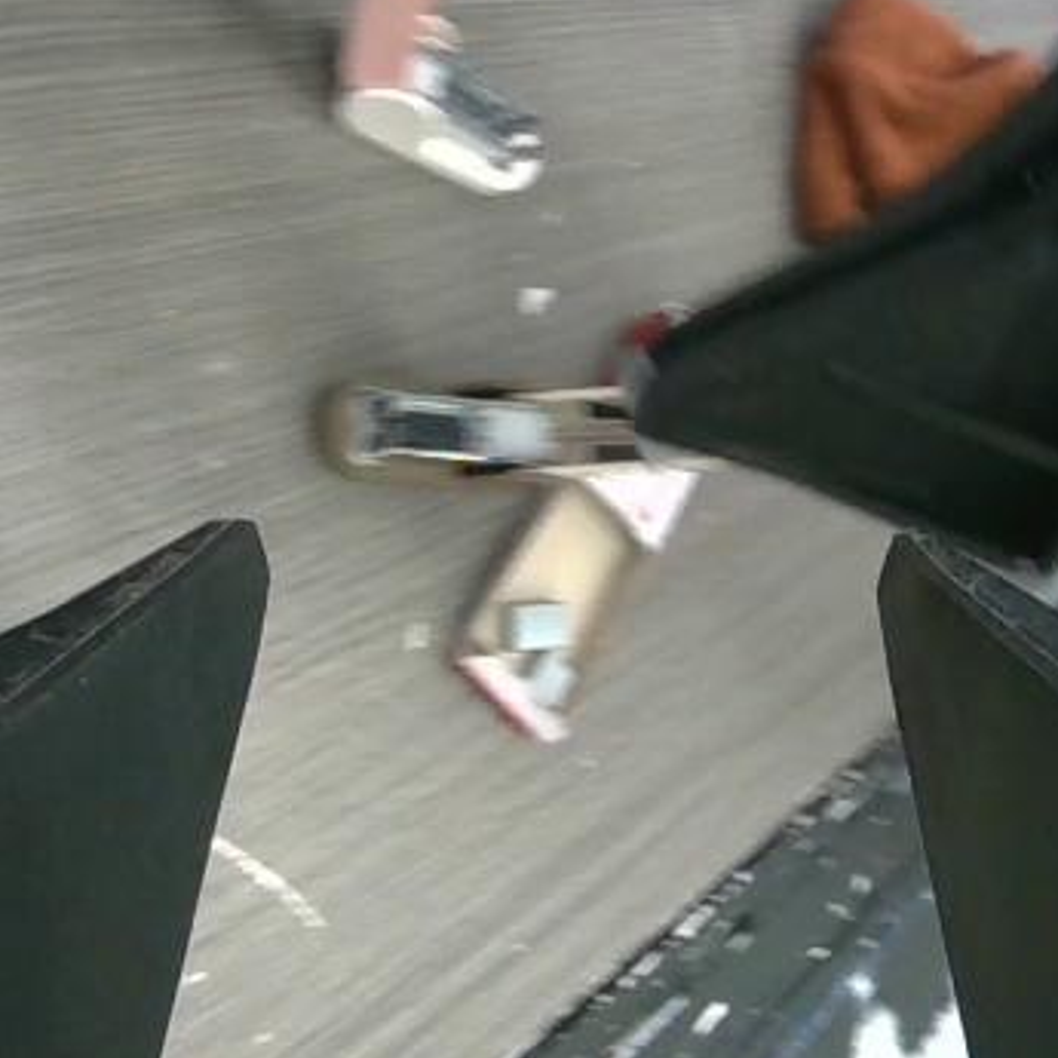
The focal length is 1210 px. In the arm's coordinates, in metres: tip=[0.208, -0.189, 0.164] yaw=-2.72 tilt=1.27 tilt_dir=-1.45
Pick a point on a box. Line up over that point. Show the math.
Box: pixel (553, 605)
Spot straight below the gripper: (77, 622)
Gap right in the picture: about 0.130 m
Gap up in the picture: about 0.015 m
Picture right, in the arm's axes = (cos(yaw), sin(yaw)) = (cos(-2.72), sin(-2.72)) = (-0.912, -0.409)
Picture up, in the arm's axes = (-sin(yaw), cos(yaw)) = (0.409, -0.912)
Move = gap right * picture right + gap up * picture up = 0.130 * (-0.912, -0.409) + 0.015 * (0.409, -0.912) = (-0.112, -0.067) m
New position = tip + move = (0.208, -0.189) + (-0.112, -0.067) = (0.096, -0.256) m
Length of the move = sqrt((-0.112)^2 + (-0.067)^2) = 0.131 m
Lined up already (within 0.02 m)? 0.131 >= 0.02, so no
